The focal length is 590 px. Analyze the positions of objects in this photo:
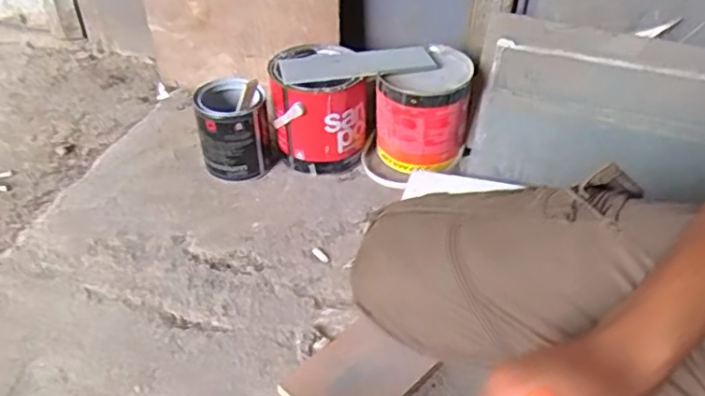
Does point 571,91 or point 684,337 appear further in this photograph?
point 571,91

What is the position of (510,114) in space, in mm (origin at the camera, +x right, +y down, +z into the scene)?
(256, -134, 939)

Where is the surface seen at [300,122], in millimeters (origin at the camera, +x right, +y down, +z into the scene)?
(-77, -114, 917)

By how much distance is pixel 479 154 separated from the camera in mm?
952

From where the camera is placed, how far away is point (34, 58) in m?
1.303

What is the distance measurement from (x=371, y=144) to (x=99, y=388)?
22.19 inches

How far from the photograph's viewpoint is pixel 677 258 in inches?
13.57

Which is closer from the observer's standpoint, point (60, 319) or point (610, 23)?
point (60, 319)

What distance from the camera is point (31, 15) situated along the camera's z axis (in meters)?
1.369

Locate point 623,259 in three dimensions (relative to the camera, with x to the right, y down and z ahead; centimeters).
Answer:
(20.1, 4.5, 42.1)

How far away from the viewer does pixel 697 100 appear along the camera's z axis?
2.882ft

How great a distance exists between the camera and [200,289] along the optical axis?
781 mm

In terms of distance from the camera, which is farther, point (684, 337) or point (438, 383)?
point (438, 383)

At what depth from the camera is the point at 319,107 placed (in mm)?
900

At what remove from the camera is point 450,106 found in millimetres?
903

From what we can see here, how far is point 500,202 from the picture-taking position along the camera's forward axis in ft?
1.588

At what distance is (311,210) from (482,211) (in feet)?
1.556

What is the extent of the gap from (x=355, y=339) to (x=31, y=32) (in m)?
1.104

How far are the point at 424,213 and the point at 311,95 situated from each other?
1.460 feet

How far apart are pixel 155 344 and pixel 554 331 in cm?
49.2

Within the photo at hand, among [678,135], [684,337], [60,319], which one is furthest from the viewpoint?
[678,135]

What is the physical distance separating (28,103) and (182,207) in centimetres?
48.8

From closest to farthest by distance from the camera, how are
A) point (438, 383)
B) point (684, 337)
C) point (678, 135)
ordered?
point (684, 337) < point (438, 383) < point (678, 135)
